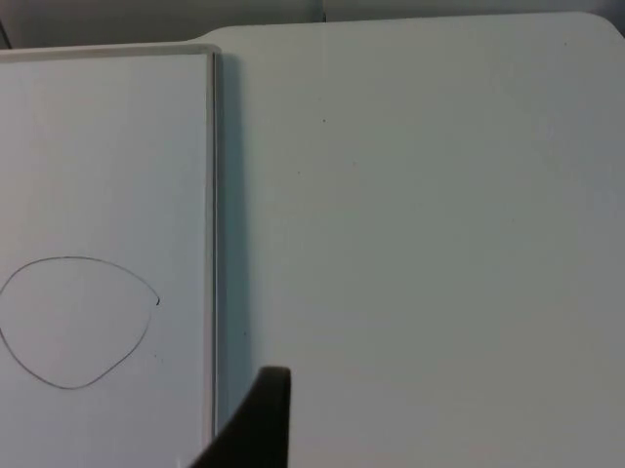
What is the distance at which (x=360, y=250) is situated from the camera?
1.602 feet

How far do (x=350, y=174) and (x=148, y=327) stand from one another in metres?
0.229

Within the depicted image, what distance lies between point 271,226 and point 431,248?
0.441ft

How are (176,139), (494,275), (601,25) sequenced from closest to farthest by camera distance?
(494,275), (176,139), (601,25)

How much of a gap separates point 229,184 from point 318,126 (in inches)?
4.60

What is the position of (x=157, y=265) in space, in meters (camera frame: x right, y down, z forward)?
(-0.122, 0.012, 0.474)

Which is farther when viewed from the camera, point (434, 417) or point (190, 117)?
point (190, 117)

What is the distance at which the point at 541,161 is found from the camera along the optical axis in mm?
555

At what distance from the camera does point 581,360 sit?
0.421m

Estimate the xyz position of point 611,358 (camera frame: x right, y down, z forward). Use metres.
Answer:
(0.211, 0.075, 0.422)

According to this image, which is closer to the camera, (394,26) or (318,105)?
(318,105)

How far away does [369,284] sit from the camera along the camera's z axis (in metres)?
0.466

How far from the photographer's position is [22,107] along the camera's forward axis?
0.608 meters

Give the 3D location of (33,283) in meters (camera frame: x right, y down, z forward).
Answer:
(-0.214, 0.025, 0.463)

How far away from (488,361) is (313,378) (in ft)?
0.406

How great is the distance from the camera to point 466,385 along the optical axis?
0.409m

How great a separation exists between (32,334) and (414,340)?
275mm

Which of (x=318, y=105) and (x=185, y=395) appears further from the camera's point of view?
(x=318, y=105)

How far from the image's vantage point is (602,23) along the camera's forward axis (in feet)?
2.338

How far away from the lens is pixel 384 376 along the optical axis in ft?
1.357

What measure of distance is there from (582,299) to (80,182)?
1.413 feet

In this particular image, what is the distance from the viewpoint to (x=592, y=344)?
429mm

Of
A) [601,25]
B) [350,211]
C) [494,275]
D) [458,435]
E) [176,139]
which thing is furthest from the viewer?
[601,25]
